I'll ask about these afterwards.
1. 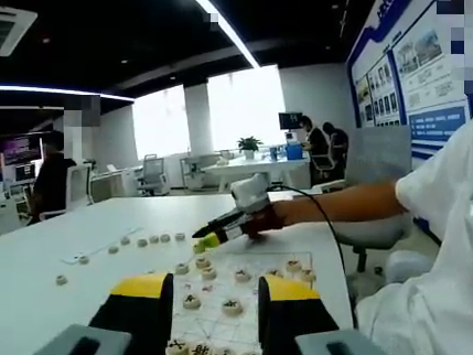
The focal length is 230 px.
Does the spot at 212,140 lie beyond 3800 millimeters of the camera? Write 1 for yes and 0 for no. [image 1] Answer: 1
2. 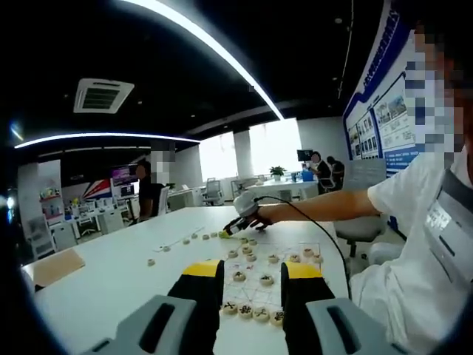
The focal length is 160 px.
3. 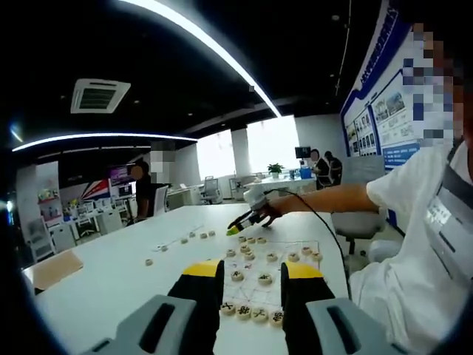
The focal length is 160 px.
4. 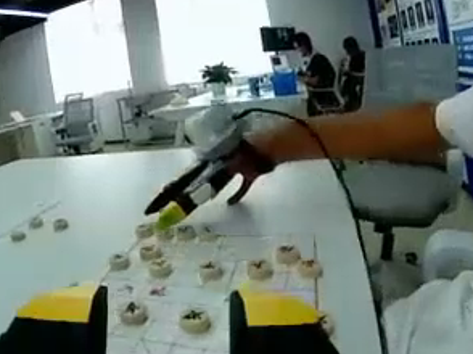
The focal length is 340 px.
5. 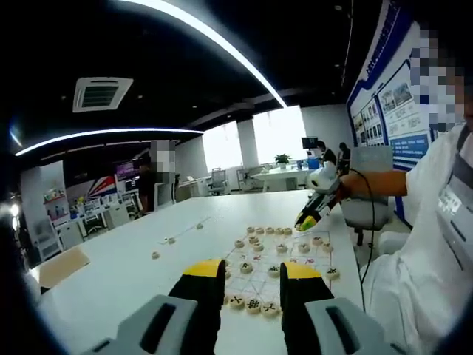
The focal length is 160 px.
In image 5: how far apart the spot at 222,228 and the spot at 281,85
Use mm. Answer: Around 3964 millimeters
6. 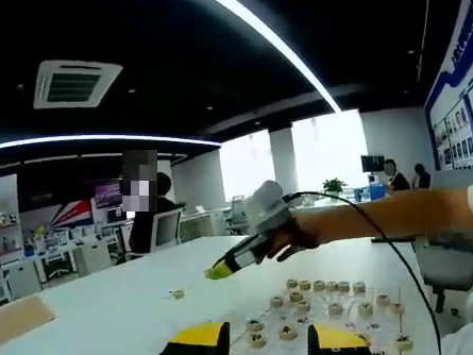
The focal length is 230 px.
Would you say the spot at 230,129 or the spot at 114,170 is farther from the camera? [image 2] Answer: The spot at 230,129
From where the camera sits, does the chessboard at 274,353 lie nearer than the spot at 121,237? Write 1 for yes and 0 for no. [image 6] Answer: 1
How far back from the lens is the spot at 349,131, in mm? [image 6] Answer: Around 4366 millimeters
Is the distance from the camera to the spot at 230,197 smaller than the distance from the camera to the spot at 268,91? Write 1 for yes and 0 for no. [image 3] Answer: 0
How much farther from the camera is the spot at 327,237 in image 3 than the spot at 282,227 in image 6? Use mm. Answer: 55 millimeters
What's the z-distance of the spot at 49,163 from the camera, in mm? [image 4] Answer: Around 1048 millimeters
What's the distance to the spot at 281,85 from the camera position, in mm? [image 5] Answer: Around 3210 millimeters
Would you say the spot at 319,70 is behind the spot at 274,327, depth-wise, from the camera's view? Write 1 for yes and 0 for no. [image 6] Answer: 1
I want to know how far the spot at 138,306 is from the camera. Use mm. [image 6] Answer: Around 451 millimeters
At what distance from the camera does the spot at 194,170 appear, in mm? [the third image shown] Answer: Around 5919 millimeters
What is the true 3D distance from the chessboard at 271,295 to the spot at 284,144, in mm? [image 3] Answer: Around 4801 millimeters
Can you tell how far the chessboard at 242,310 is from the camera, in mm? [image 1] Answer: Around 288 millimeters
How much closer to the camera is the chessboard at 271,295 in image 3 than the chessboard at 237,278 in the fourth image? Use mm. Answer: 127 millimeters
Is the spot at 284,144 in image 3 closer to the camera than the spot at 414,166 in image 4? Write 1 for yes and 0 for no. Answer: 0
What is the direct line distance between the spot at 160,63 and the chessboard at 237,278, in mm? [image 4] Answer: Around 4890 millimeters
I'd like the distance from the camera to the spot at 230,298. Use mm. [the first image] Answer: Around 319 millimeters
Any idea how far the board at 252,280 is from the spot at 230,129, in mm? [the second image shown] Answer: Around 5551 millimeters
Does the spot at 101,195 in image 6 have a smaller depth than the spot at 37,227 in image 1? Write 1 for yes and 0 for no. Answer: 0
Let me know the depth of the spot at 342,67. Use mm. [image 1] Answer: Around 4162 millimeters
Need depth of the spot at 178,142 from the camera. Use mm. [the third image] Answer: Around 5910 millimeters
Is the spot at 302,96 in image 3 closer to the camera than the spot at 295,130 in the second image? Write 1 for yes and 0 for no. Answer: 1
